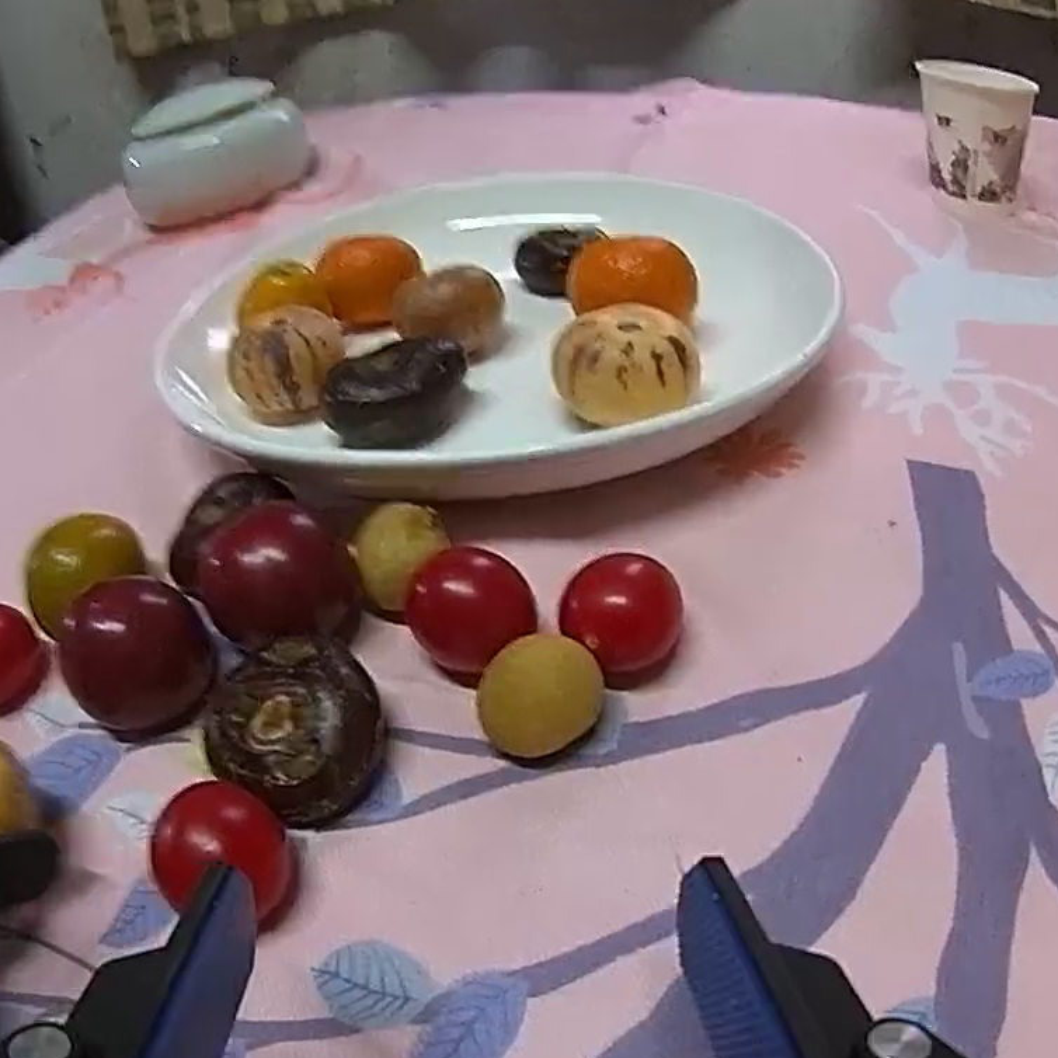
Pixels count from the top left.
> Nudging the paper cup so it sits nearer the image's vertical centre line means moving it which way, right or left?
Left
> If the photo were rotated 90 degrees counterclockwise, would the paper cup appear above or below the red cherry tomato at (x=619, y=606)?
Above
